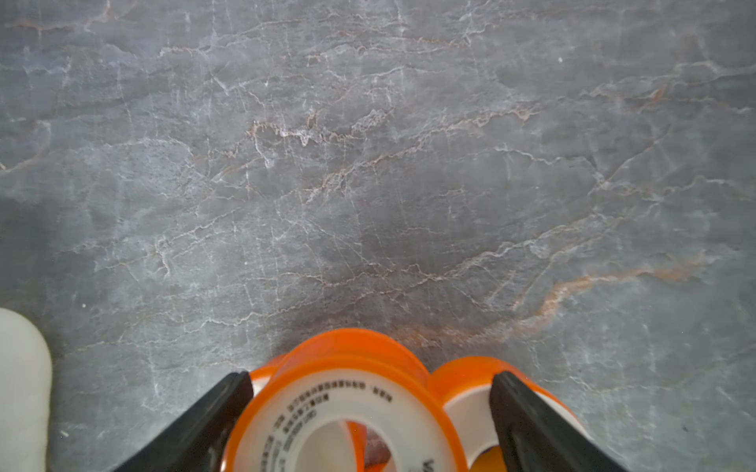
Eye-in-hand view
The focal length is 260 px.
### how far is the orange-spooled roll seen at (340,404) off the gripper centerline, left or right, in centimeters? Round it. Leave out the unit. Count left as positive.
1

